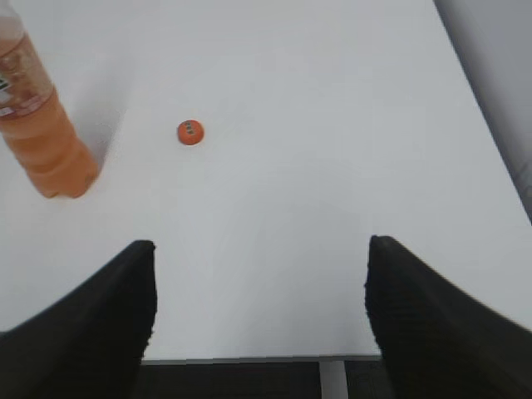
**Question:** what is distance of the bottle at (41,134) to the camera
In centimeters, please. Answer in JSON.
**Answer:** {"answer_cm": 36.2}

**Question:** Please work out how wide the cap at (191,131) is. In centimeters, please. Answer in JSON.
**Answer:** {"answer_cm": 3.0}

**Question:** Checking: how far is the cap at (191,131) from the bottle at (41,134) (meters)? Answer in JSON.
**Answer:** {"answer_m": 0.152}

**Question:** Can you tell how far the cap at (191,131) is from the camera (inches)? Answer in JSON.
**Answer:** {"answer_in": 18.2}

